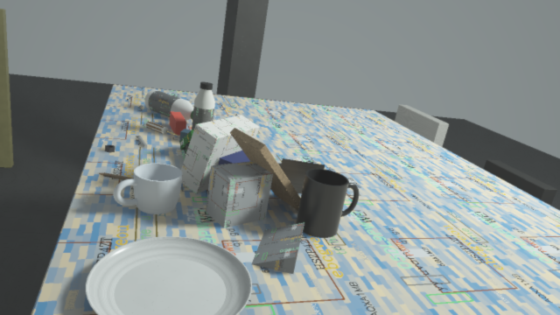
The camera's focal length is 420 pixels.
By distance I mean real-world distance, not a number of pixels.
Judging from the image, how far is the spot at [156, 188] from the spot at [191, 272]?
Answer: Approx. 167 mm
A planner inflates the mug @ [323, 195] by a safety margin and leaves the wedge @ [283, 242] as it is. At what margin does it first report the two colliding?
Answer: Approx. 18 mm
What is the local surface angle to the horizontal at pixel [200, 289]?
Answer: Approx. 0°
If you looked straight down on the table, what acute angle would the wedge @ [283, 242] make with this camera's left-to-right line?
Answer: Approx. 81°
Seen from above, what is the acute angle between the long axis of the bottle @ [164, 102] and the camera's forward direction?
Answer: Approx. 59°
